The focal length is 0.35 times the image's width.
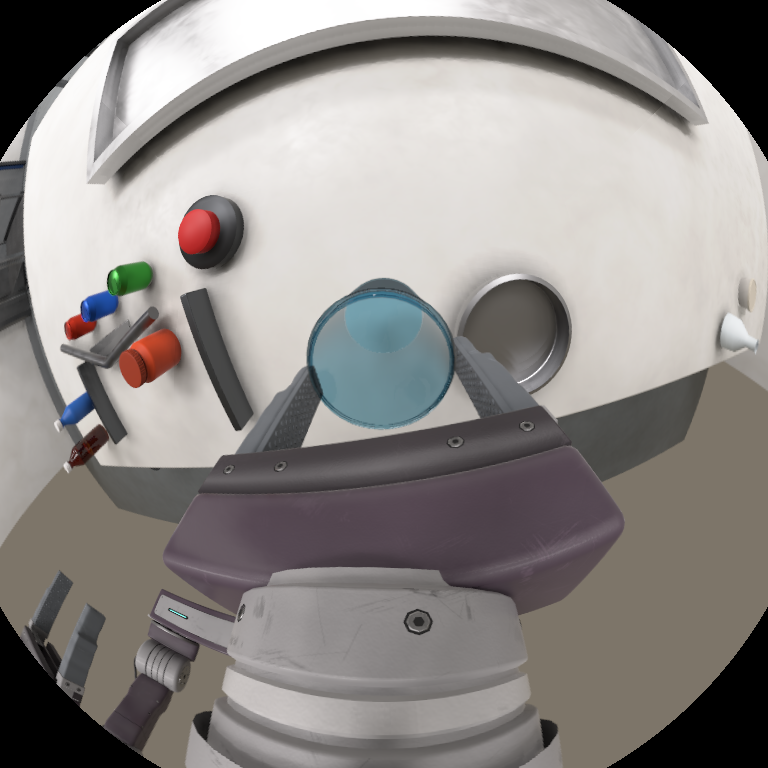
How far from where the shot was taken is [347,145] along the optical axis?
0.848ft

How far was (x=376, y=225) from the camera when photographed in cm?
31.3

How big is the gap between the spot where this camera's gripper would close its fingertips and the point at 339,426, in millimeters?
294

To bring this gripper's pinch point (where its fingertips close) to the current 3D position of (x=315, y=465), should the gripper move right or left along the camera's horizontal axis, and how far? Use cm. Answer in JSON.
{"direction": "left", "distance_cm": 1.9}

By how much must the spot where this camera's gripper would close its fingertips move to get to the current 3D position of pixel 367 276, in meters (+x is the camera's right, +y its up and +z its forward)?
(-0.023, 0.135, 0.160)

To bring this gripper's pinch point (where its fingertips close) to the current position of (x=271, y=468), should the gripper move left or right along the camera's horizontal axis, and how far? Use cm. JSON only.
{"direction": "left", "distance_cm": 3.4}

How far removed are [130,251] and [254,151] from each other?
31.3cm

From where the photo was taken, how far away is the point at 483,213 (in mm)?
299

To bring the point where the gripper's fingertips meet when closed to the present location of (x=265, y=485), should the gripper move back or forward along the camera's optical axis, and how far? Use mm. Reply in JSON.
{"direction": "back", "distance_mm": 120}

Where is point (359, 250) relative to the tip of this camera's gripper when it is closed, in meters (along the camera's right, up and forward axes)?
(-0.033, 0.168, 0.144)

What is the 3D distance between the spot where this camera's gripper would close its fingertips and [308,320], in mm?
233

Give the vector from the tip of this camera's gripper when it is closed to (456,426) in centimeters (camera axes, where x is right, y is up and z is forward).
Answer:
(2.1, -2.4, -11.2)

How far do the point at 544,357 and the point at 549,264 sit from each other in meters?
0.152

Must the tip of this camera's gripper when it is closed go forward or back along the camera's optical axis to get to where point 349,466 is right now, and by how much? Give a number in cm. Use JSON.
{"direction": "back", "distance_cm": 11.8}

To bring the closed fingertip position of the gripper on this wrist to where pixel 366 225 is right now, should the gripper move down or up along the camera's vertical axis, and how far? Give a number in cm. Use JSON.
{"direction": "up", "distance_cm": 19.9}

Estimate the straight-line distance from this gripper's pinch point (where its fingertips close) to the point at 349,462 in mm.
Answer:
121

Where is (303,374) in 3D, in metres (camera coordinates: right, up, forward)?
(-0.053, 0.006, 0.171)

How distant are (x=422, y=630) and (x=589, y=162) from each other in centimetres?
55.2

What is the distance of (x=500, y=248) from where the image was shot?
320mm

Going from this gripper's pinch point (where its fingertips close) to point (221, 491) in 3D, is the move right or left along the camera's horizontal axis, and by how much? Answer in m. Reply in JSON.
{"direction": "left", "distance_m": 0.049}
